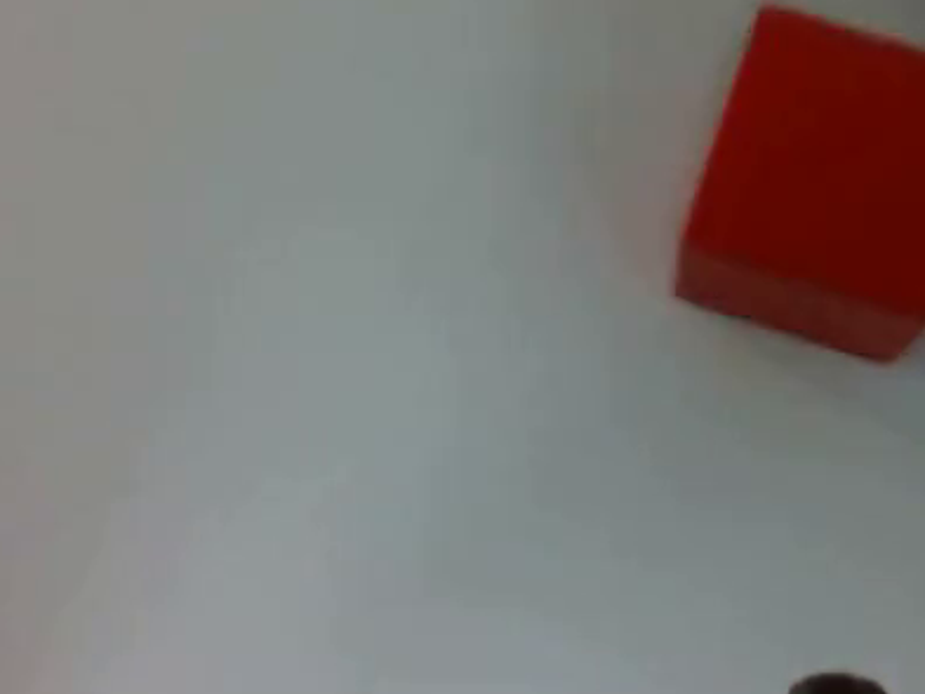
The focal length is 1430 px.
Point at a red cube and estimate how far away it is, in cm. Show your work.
Pixel: (853, 142)
Edge pixels: (792, 330), (889, 40)
Apparent span = √((889 − 792)² + (330 − 40)²) = 306 px
True span ≈ 6.0 cm
Distance from the camera = focal length × true span ÷ apparent span = 1430 × 6.0 ÷ 306 = 28.0 cm
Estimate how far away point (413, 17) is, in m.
0.318
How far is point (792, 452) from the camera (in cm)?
30.3
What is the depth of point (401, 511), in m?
0.302
